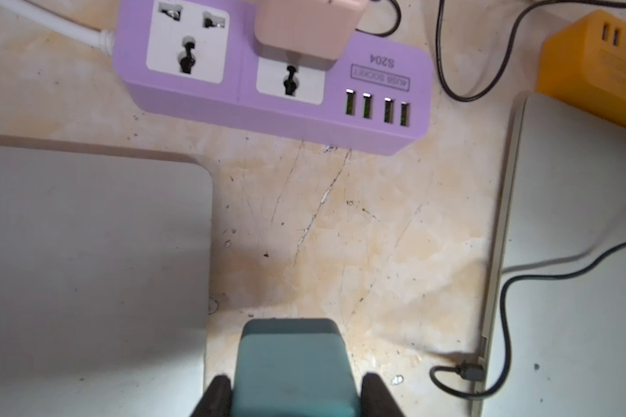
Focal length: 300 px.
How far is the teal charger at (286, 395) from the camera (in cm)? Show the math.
Physical size ≈ 3.7 cm
Endpoints: (232, 398), (356, 393)
Apparent size = sqrt((356 - 232)^2 + (398 - 393)^2) = 124 px
Distance from the camera = focal length * physical size / apparent size = 300 * 3.7 / 124 = 9.0 cm
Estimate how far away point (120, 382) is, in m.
0.14
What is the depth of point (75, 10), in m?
0.15
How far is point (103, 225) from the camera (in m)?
0.14
